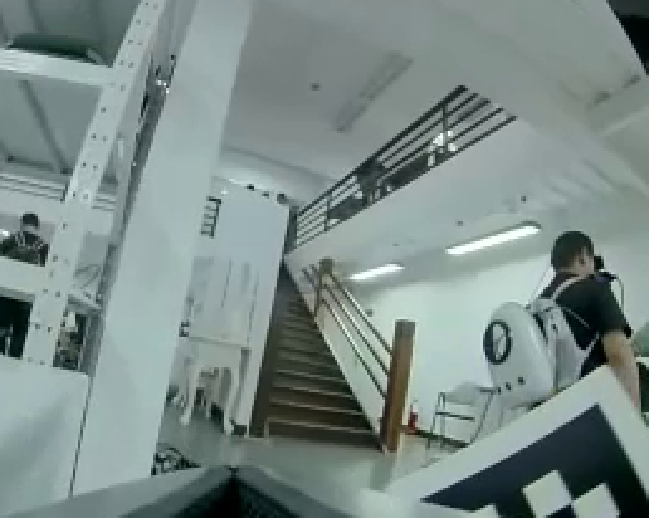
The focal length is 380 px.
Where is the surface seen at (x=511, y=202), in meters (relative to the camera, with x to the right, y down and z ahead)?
(1.914, -0.579, 3.859)

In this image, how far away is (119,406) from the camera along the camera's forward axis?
0.889 m

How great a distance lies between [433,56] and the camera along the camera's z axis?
1895 millimetres

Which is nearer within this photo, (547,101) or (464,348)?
(547,101)

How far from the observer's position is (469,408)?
3782mm

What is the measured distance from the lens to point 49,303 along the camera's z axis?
1.630 feet

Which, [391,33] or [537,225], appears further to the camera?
[537,225]

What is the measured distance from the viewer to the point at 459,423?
3901 millimetres

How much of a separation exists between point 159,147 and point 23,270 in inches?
26.92

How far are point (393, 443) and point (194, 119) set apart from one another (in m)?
3.278

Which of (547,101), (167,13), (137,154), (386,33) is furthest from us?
(547,101)

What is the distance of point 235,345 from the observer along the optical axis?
2983 mm

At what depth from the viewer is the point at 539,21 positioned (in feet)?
6.140

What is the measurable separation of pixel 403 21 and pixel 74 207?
185.6cm

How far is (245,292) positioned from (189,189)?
2.363m

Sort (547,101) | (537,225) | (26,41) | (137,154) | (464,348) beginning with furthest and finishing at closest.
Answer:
(464,348)
(537,225)
(547,101)
(137,154)
(26,41)

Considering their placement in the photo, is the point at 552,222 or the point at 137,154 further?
the point at 552,222

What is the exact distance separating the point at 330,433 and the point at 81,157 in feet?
10.728

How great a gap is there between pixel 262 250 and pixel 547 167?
2.607 meters

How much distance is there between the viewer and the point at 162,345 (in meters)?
0.980

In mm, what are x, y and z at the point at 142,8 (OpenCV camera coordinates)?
(-360, -551, 676)

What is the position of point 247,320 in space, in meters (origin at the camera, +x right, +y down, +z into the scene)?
(-0.640, 0.526, 3.147)

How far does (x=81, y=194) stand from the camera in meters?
0.553
